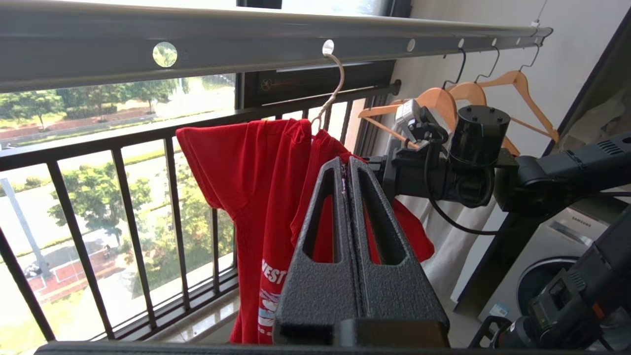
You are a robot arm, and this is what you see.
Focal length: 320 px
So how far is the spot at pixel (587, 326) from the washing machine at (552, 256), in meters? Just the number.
1.09
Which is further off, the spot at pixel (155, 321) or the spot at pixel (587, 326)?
spot at pixel (155, 321)
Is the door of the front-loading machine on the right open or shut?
It looks shut.
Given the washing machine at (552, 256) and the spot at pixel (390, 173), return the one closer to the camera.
spot at pixel (390, 173)
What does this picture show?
A robot's black gripper is in front of a red garment hanging from a metal rail on a bright balcony, with another robot arm, some hangers and a washing machine nearby.
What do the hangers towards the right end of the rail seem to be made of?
They seem to be mostly wood, with metal hooks.
